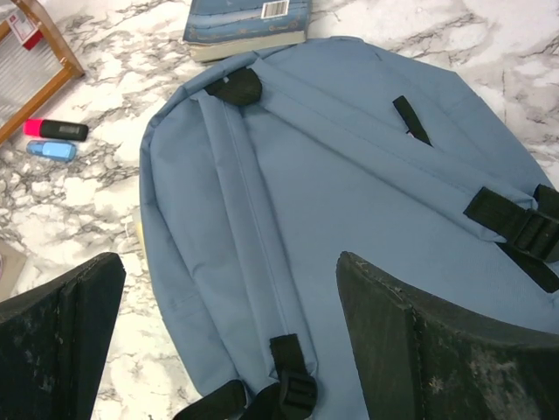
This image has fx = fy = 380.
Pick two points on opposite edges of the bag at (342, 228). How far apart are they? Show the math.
True size ≈ 35.3 cm
Endpoints: (149, 263), (555, 190)
Apparent size = √((555 − 149)² + (263 − 190)²) = 413 px
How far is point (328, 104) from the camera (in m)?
0.372
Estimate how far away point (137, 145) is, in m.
0.492
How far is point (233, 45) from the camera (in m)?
0.440
